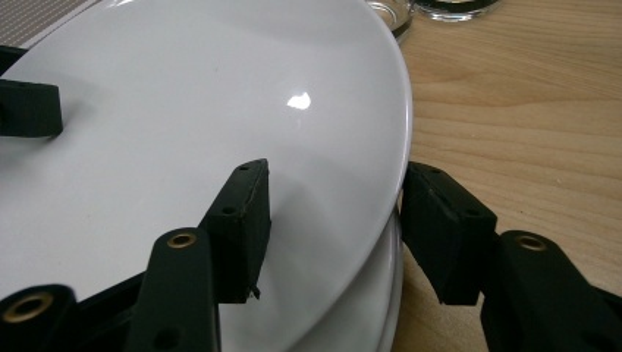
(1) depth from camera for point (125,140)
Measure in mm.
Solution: The depth is 156 mm.
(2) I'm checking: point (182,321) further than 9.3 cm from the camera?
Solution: No.
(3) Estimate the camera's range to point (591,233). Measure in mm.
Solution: It's roughly 110 mm from the lens.
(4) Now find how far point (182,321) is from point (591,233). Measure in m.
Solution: Roughly 0.134 m in a straight line.
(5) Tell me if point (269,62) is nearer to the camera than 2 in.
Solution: No.
